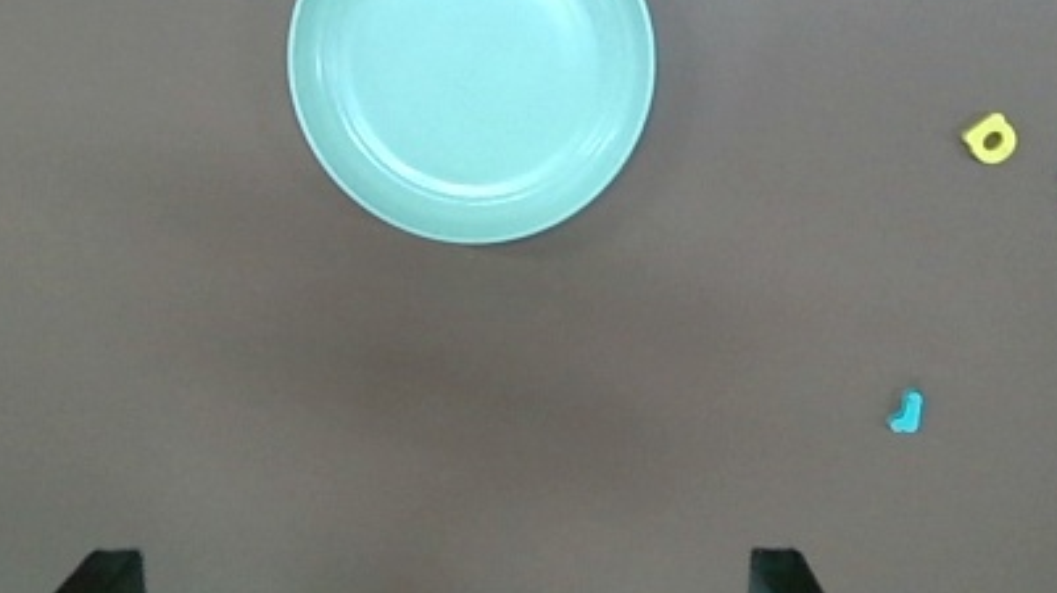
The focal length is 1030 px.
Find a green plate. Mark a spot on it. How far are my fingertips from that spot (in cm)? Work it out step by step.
Where the fingertips would meet: pixel (450, 571), depth ≈ 16.4 cm
Green plate: pixel (473, 27), depth ≈ 56.5 cm
Ahead = object depth - fingertip depth = 56.5 - 16.4 = 40.1 cm
Right of the fingertips ≈ -1.2 cm
Down from the fingertips ≈ -15.0 cm
Distance = √(ahead² + right² + down²) = √(40.1² + (-1.2)² + (-15.0)²) = 42.8 cm
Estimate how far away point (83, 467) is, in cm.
63.4
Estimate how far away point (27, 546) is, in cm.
64.6
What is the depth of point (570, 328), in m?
0.605
